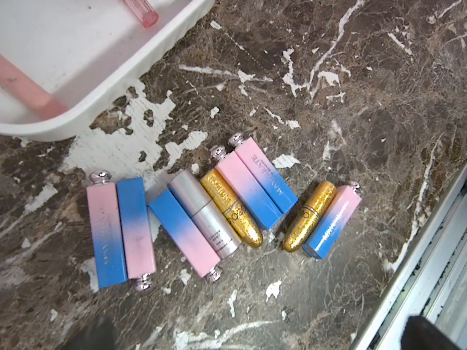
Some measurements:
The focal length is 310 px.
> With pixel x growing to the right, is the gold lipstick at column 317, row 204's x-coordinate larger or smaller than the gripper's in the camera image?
larger
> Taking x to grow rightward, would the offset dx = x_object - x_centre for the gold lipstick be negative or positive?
positive
